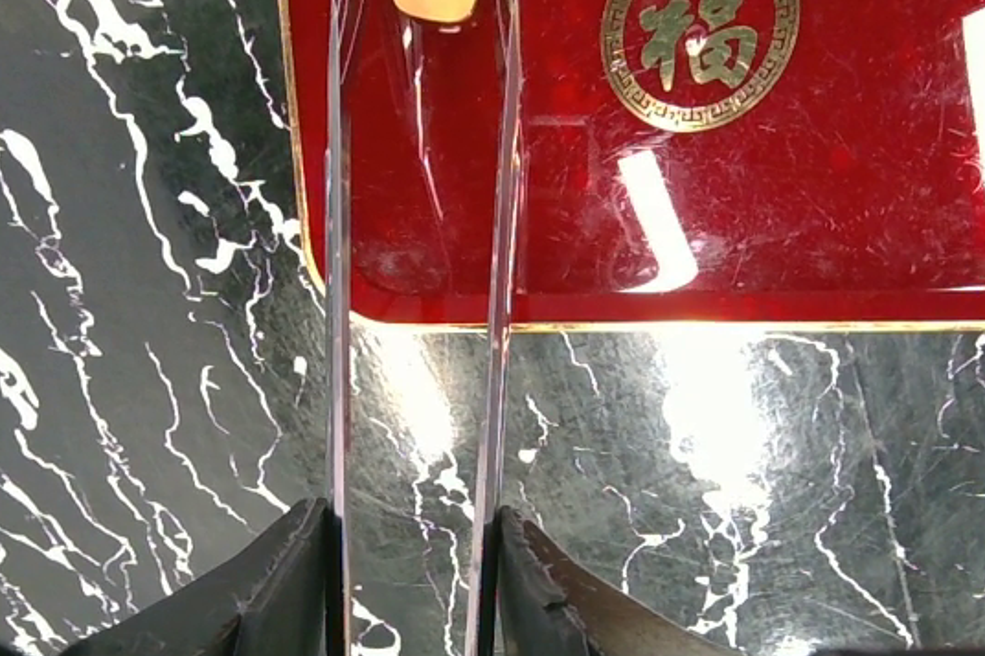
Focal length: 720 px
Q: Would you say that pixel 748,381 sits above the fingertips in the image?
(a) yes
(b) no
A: a
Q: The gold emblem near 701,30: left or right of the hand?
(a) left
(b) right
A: b
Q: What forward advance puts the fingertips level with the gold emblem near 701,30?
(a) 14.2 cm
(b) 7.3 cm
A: a
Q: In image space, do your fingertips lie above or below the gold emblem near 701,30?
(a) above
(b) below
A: b
